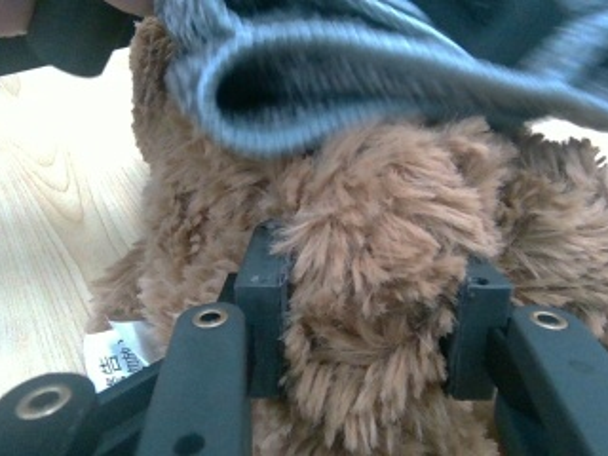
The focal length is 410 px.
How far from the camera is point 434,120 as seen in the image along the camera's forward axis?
87mm

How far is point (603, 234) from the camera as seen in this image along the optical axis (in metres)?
0.084

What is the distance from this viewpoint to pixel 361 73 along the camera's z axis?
0.101 m

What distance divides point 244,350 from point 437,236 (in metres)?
0.040

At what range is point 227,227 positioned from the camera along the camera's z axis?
0.095 m

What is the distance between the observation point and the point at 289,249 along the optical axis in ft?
0.257

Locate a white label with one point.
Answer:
[116,356]

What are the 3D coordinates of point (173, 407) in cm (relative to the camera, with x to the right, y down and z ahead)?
(-1.6, 2.2, 5.2)

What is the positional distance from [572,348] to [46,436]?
0.073m

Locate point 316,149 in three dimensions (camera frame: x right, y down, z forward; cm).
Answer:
(0.3, -1.6, 8.6)

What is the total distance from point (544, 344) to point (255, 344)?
0.047m

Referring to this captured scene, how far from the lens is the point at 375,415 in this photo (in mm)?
73

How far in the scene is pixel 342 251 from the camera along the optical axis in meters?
0.075

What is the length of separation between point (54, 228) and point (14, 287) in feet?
0.147

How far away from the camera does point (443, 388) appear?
7.6 centimetres

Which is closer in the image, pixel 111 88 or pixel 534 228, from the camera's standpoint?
pixel 534 228

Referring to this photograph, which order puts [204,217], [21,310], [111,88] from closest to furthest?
[204,217] < [21,310] < [111,88]
